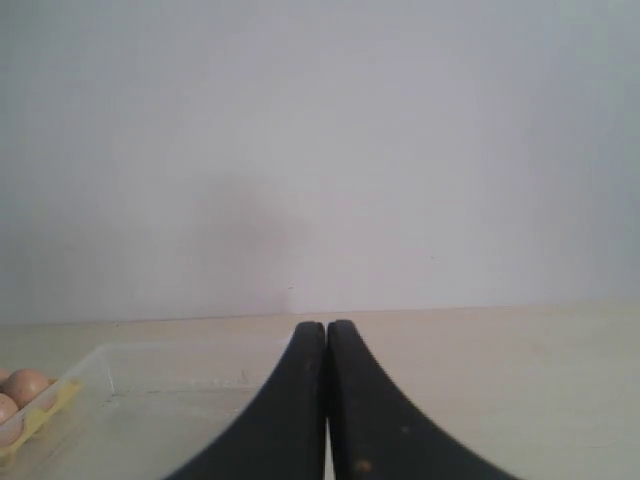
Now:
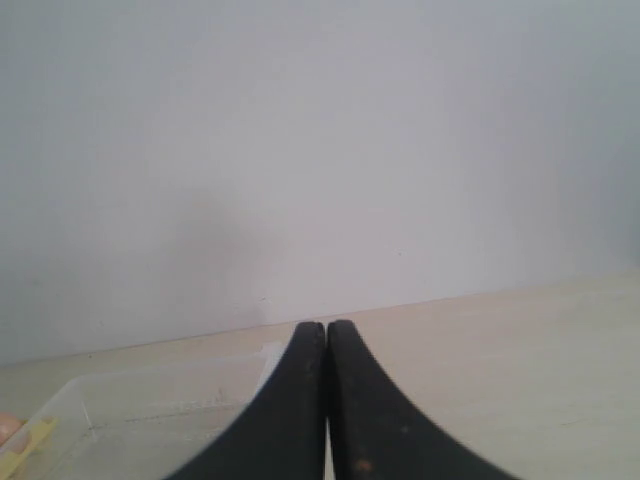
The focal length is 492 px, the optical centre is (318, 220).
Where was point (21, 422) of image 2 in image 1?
[50, 382]
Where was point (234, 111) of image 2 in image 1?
[280, 99]
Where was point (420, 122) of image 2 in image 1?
[466, 126]
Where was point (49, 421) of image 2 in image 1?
[76, 383]
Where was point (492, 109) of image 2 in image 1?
[542, 119]
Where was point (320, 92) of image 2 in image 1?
[367, 87]
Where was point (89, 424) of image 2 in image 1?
[113, 391]
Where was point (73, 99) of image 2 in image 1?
[125, 74]
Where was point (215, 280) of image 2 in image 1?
[244, 264]
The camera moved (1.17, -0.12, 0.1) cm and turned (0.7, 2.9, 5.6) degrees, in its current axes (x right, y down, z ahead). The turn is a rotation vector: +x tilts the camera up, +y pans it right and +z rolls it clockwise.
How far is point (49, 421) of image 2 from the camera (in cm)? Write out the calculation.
In image 1: (76, 383)
Lens distortion: small
Without the rotation = (76, 383) rotated by (-0.7, -2.9, -5.6) degrees = (61, 419)
Parallax in x = 61 - 49 = 12 px
Pixels from centre = 61 - 318 = -257 px
Depth = (focal length * move right - pixels from centre * move ahead) / parallax = (492 * 1.17 - (-257) * 0.1) / 12 = (575.64 - (-25.7)) / 12 = 601.34 / 12 = 50.1 cm
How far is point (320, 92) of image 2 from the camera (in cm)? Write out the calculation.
In image 1: (367, 87)
Lens distortion: small
Without the rotation = (367, 87) rotated by (-0.7, -2.9, -5.6) degrees = (329, 91)
Parallax in x = 329 - 320 = 9 px, too small to triangulate
Depth by eye ≈ 64.5 cm
